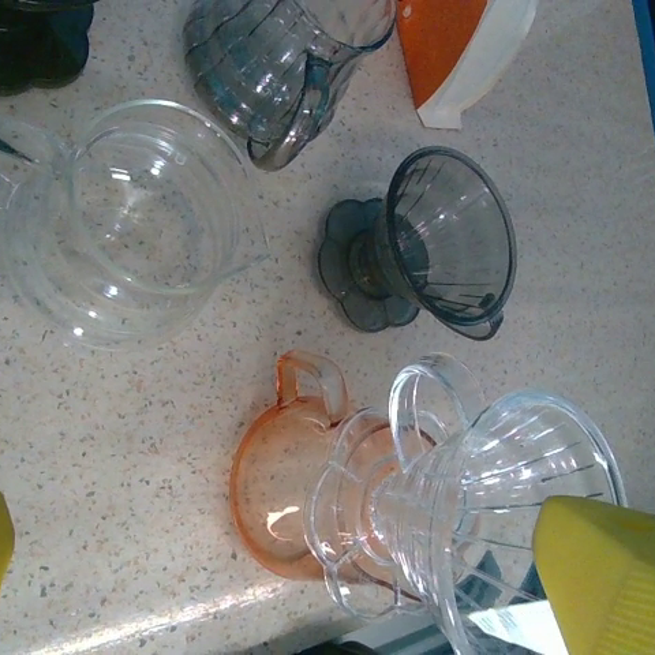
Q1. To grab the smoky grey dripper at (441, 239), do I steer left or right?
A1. right

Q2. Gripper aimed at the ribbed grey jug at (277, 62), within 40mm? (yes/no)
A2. no

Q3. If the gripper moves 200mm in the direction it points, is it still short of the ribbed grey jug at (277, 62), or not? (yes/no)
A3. yes

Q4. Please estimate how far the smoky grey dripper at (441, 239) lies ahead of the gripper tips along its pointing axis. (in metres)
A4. 0.276m

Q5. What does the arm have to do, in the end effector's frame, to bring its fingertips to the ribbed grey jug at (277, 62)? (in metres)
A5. 0.002m right, 0.070m up and 0.244m forward

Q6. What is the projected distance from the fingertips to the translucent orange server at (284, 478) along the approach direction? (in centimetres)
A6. 17.6cm

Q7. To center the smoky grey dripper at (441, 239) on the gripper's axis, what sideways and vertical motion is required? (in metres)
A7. 0.112m right and 0.036m down

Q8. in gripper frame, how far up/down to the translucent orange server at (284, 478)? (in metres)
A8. 0.154m down

